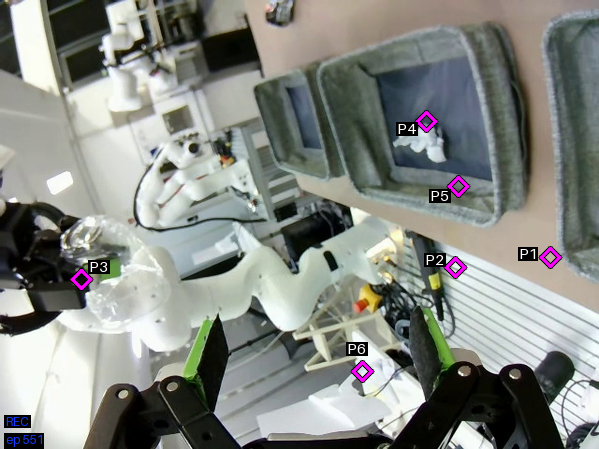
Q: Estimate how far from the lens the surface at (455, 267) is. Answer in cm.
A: About 73.6 cm from the camera.
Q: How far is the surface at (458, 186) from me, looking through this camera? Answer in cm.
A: Maybe 43.8 cm.
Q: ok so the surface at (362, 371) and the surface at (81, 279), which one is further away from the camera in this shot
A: Probably the surface at (362, 371).
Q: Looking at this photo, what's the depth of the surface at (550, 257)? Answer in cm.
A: Estimated at 33.7 cm.
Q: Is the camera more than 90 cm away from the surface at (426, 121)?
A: No.
